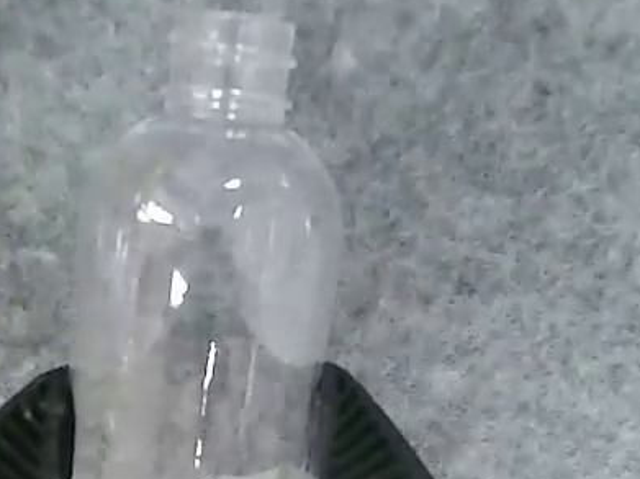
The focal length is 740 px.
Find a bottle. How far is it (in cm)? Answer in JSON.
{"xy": [208, 249], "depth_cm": 12.8}
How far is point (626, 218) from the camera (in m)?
0.15
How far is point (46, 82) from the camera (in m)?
0.13
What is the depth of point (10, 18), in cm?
12.3
